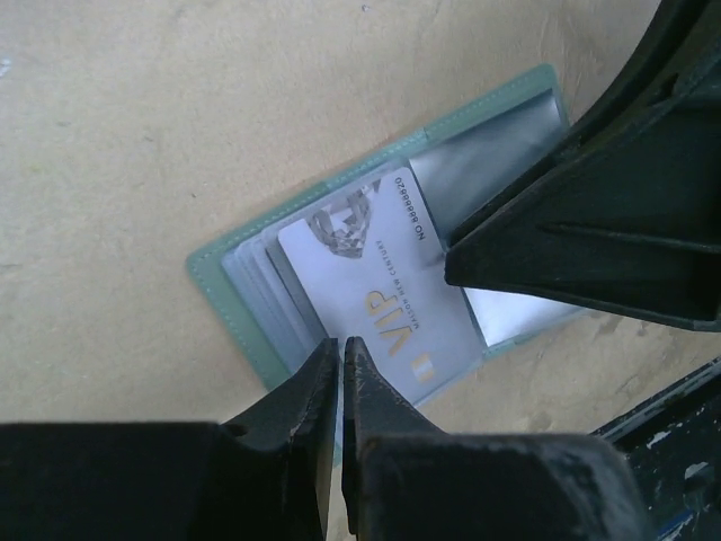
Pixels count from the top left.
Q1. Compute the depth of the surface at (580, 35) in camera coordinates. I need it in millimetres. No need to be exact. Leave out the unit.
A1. 185

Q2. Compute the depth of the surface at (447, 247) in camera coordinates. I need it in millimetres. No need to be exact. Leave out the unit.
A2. 175

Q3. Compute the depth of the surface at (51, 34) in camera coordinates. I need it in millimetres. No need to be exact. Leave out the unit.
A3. 132

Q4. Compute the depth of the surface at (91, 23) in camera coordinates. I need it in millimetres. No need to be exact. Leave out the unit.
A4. 134

